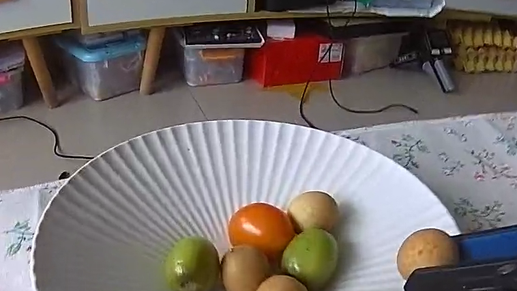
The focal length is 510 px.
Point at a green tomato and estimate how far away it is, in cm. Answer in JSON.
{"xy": [312, 255], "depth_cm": 24.3}
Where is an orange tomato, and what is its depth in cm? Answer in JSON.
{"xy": [258, 224], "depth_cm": 25.8}
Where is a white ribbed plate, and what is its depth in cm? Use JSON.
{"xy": [167, 184], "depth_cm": 29.0}
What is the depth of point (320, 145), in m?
0.31
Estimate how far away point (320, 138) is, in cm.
31.3
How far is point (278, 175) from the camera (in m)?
0.31
